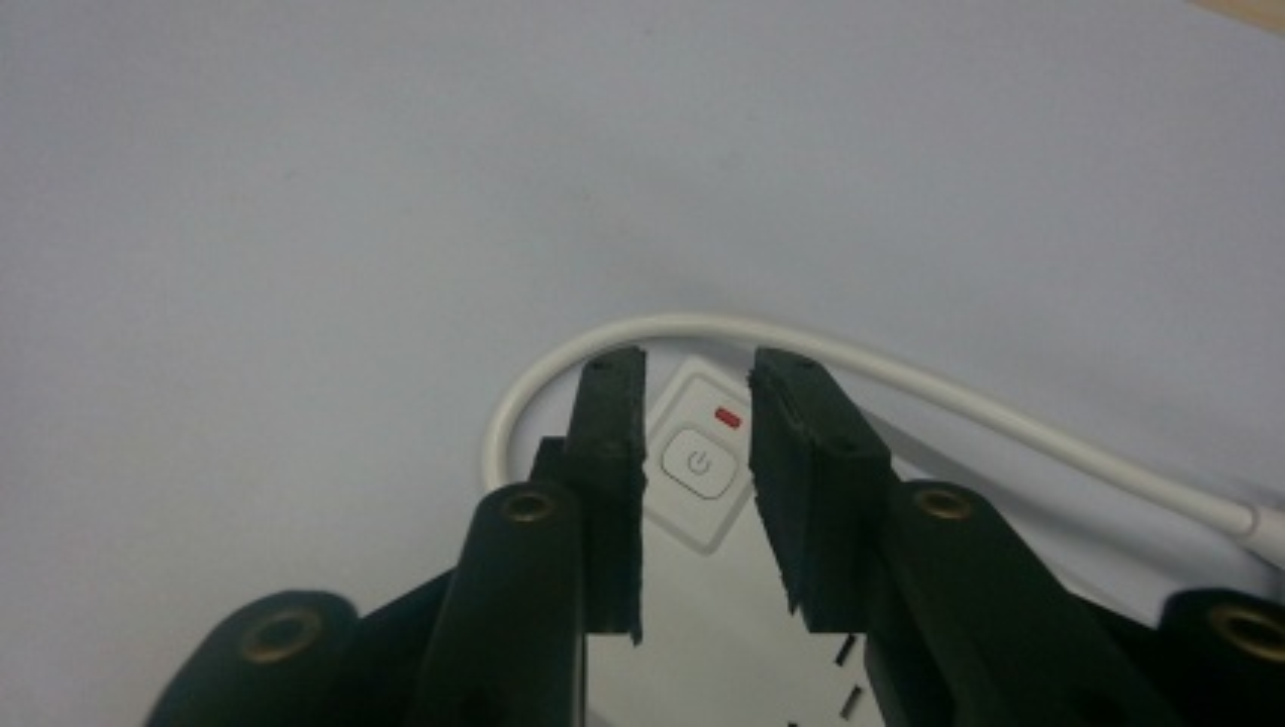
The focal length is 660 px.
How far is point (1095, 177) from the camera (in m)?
0.21
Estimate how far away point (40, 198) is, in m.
0.23
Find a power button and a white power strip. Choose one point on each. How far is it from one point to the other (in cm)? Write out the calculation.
Power button: pixel (698, 461), depth ≈ 16.1 cm
White power strip: pixel (728, 664), depth ≈ 14.9 cm
Gap across the image ≈ 4.5 cm
Depth gap = 16.1 − 14.9 = 1.2 cm
Total distance = √(gap across the image² + depth gap²) = √(4.5² + 1.2²) = 4.7 cm
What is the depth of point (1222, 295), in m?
0.20
